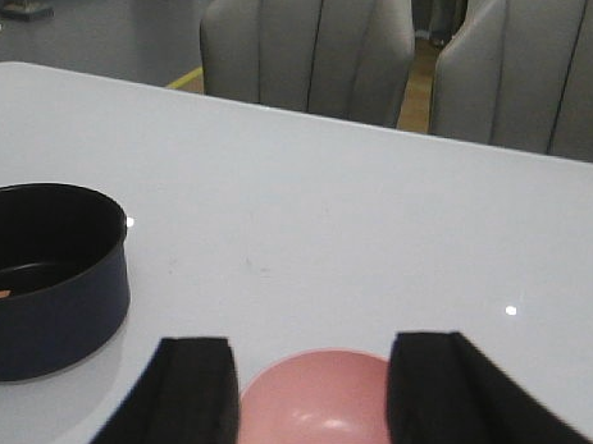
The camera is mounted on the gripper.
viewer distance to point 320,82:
144.7 centimeters.
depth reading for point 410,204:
73.7 centimeters.
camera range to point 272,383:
42.7 centimeters.
